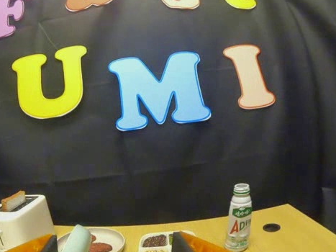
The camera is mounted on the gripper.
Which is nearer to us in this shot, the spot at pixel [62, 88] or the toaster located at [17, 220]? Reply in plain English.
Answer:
Weighing the spot at pixel [62, 88] against the toaster located at [17, 220] for camera distance, the nearer is the toaster located at [17, 220].
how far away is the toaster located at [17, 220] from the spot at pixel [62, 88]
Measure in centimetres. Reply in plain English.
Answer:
From the spot at pixel [62, 88] to the toaster located at [17, 220] it is 58.1 cm.
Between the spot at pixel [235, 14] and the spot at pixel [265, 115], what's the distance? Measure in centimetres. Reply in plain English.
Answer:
As the crow flies, the spot at pixel [235, 14] to the spot at pixel [265, 115] is 53.6 cm.
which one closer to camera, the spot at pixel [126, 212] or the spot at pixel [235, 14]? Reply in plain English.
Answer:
Of the spot at pixel [126, 212] and the spot at pixel [235, 14], the shallower in depth is the spot at pixel [126, 212].
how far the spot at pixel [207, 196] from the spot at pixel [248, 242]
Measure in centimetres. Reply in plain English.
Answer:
The spot at pixel [207, 196] and the spot at pixel [248, 242] are 33.7 cm apart.
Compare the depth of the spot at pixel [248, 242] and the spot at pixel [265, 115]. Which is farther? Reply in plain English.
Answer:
Comparing the spot at pixel [248, 242] with the spot at pixel [265, 115], the object at greater depth is the spot at pixel [265, 115].
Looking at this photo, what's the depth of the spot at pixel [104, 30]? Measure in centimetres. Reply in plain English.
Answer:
The distance between the lens and the spot at pixel [104, 30] is 86.4 cm.
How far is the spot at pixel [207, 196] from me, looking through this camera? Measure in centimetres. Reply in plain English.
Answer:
The spot at pixel [207, 196] sits 84.4 cm from the camera.
